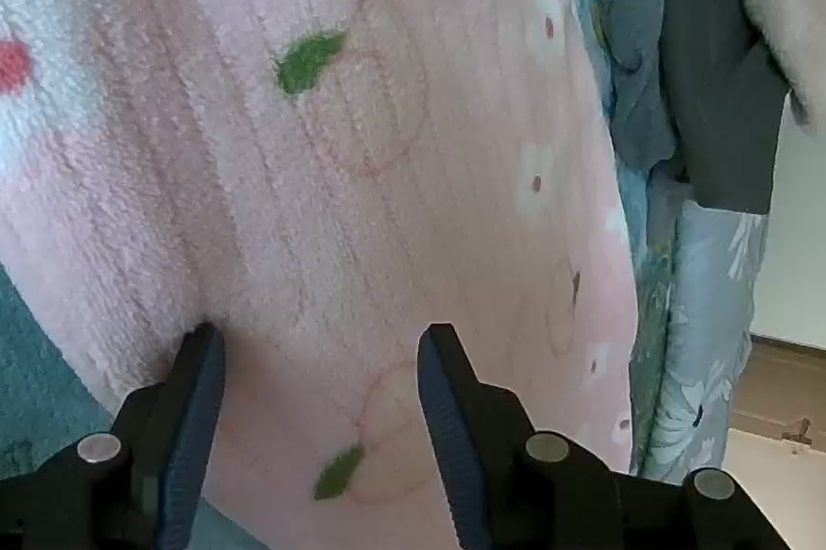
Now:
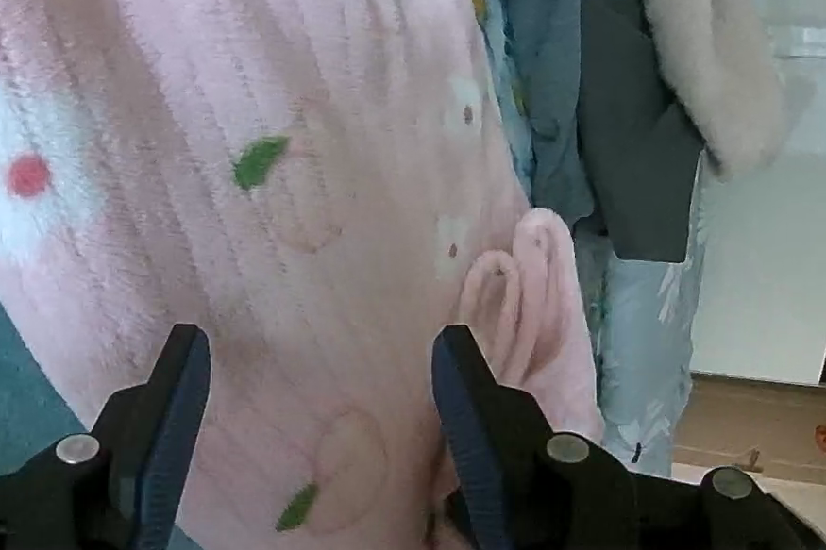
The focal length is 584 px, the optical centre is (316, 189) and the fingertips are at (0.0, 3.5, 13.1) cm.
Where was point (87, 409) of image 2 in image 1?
[83, 361]
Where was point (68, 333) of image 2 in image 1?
[58, 266]
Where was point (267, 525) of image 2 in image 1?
[304, 493]
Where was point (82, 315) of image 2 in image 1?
[75, 244]
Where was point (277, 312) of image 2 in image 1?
[320, 246]
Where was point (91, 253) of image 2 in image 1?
[85, 164]
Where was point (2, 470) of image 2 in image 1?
[10, 447]
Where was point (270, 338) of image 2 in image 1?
[309, 276]
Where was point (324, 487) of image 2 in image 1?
[372, 451]
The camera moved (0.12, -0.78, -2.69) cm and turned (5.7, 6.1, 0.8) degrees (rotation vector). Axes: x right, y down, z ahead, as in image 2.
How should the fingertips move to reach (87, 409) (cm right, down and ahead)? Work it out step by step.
Match in image 1: (83, 361)
Lens distortion: too large to triangulate
Depth ≈ 11.8 cm
Right of the camera ≈ -5.2 cm
Down from the camera ≈ 5.0 cm
From the fingertips = (right, down, depth) - fingertips = (-5.2, 5.0, 11.8) - (0.0, 3.5, 13.1) = (-5.2, 1.5, -1.3) cm
Between the fingers? no
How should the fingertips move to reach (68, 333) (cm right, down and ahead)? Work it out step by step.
Match in image 1: (58, 266)
Lens distortion: too large to triangulate
Depth ≈ 11.5 cm
Right of the camera ≈ -5.3 cm
Down from the camera ≈ 3.1 cm
From the fingertips = (right, down, depth) - fingertips = (-5.3, 3.1, 11.5) - (0.0, 3.5, 13.1) = (-5.3, -0.4, -1.6) cm
Between the fingers? no
